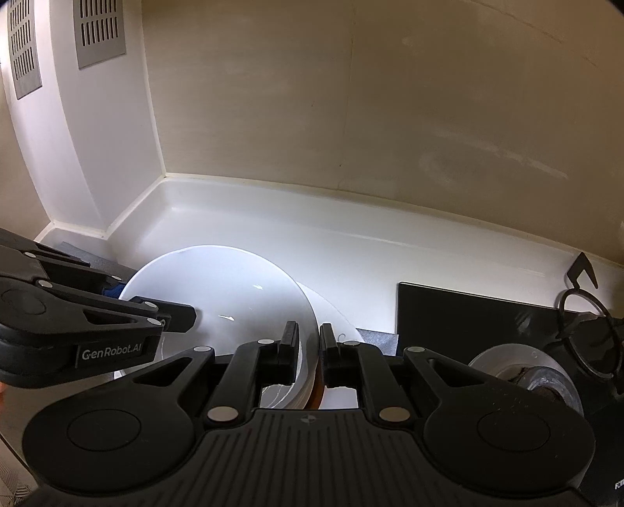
Query: What depth does the camera see point column 339, row 45 at (inches)? Round it.
Result: I'd say 10in.
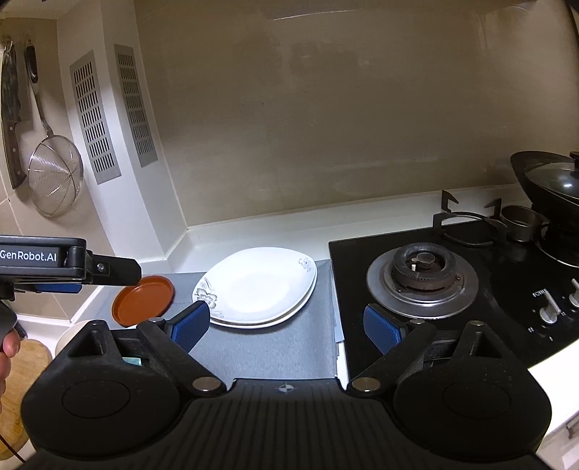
Query: What depth does the camera see point column 216, row 24 at (inches)? Round it.
Result: I'd say 18in.
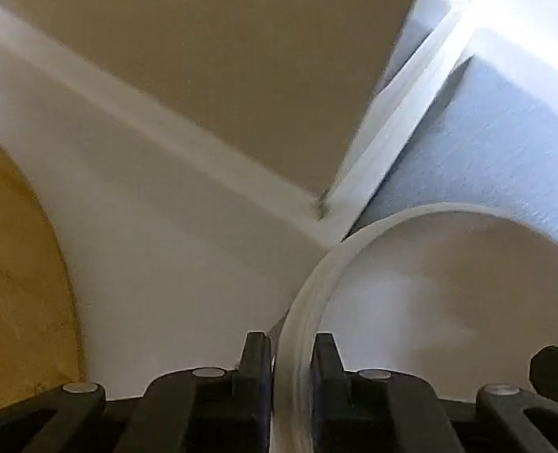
Query: What depth does the camera see point column 500, row 240 at (inches)? Round it.
Result: I'd say 7in.
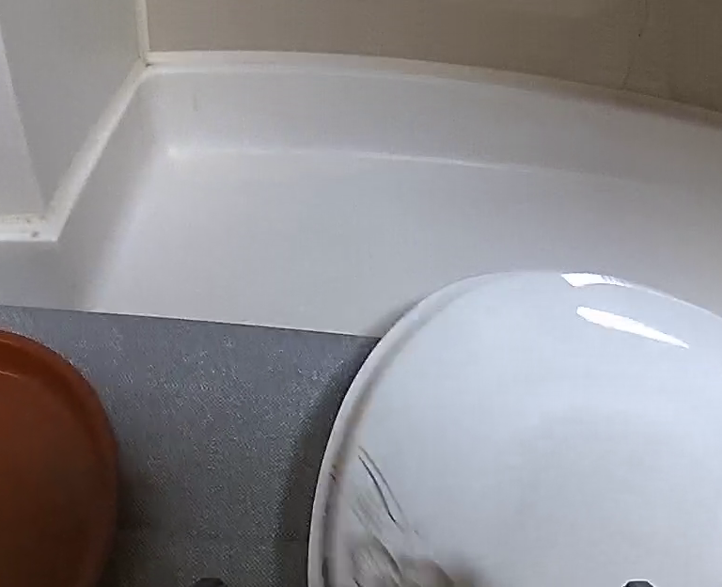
Query: What depth does the camera see point column 704, row 281 at (inches)? Round it.
Result: I'd say 14in.
